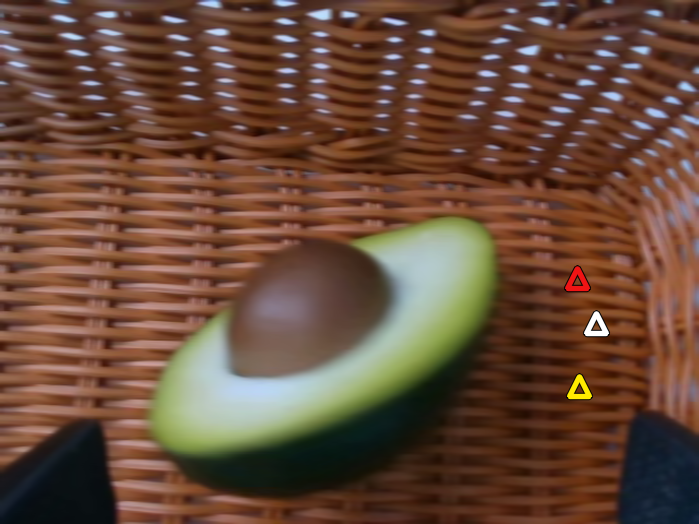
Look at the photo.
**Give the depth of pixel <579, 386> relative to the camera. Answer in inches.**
Close to 8.3 in.

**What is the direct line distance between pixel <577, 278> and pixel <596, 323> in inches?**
I'd say 0.6 in.

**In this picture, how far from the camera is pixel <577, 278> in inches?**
Close to 8.4 in.

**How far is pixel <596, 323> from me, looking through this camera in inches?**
Approximately 8.4 in.

